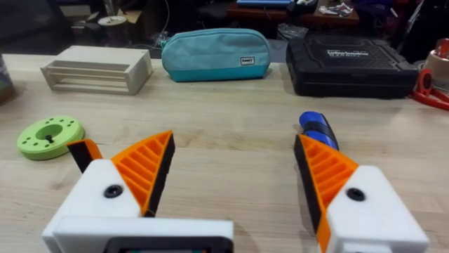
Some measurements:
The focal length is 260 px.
The teal pouch located at [216, 53]: how wide?
Answer: 10.8 centimetres
What's the physical length of the teal pouch located at [216, 53]?
Answer: 23.6 centimetres
What's the z-distance of the black case located at [350, 67] from the camera?
Answer: 48.9 centimetres
Hey, which is nearer the camera, the teal pouch located at [216, 53] or the blue screwdriver located at [318, 129]?
Answer: The blue screwdriver
